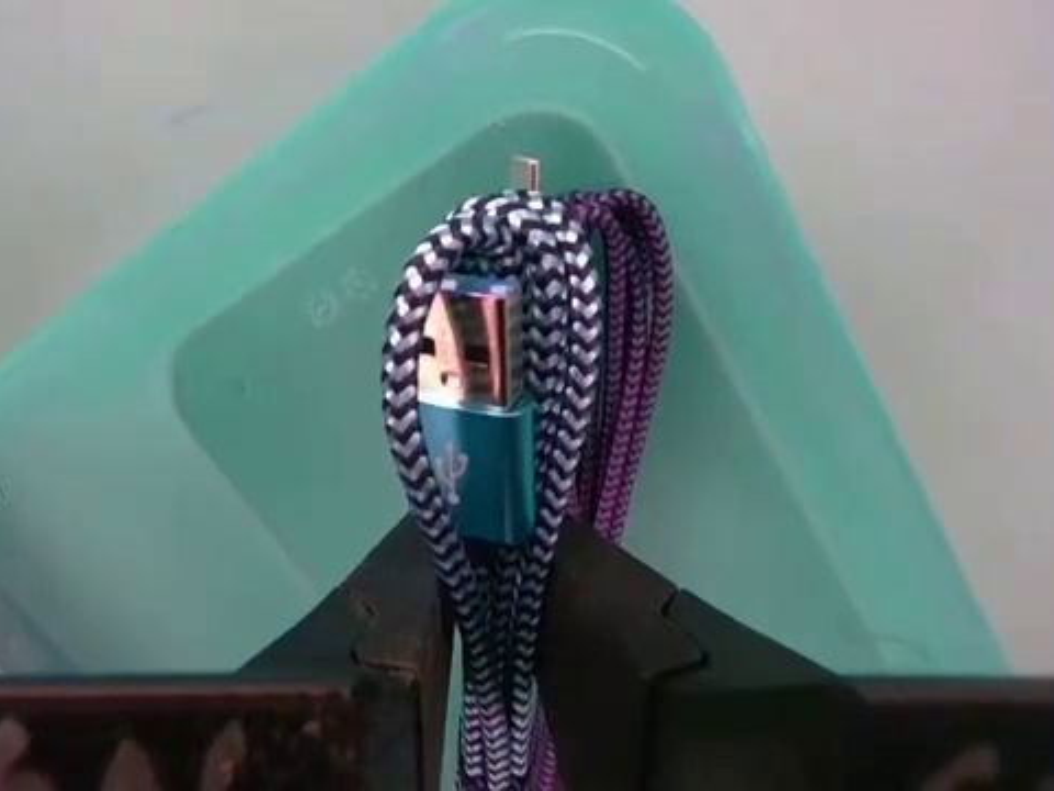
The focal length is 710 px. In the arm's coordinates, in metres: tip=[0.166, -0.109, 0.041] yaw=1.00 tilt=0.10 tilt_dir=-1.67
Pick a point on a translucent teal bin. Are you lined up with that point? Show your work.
Translucent teal bin: pixel (137, 495)
Spot straight below the gripper: (489, 526)
Gap right in the picture ≈ -0.086 m
Gap up in the picture ≈ -0.029 m, ignoring height (the point only appears above the landing spot because of the viewpoint)
Picture right, in the arm's axes = (cos(yaw), sin(yaw)) = (cos(1.00), sin(1.00)) = (0.540, 0.841)
Picture up, in the arm's axes = (-sin(yaw), cos(yaw)) = (-0.841, 0.540)
Move = gap right × picture right + gap up × picture up = -0.086 × (0.540, 0.841) + (-0.029) × (-0.841, 0.540) = (-0.022, -0.088) m
Goal = tip + move = (0.166, -0.109) + (-0.022, -0.088) = (0.144, -0.197) m
Length of the move = √((-0.022)² + (-0.088)²) = 0.091 m
Lined up (within 0.02 m)? 0.091 ≥ 0.02, so no
